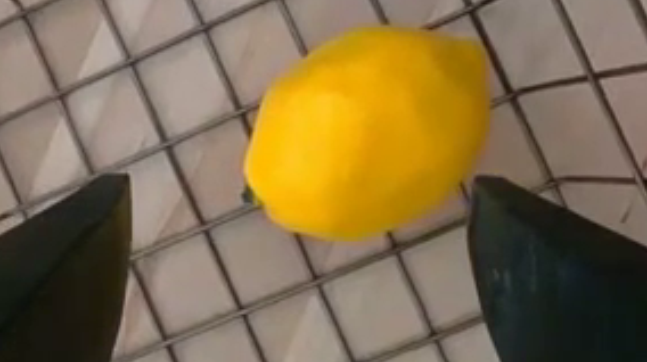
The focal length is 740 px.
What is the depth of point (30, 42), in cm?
24.9
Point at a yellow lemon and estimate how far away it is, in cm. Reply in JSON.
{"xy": [370, 135], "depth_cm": 18.2}
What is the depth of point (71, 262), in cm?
7.6
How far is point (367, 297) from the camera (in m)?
0.23
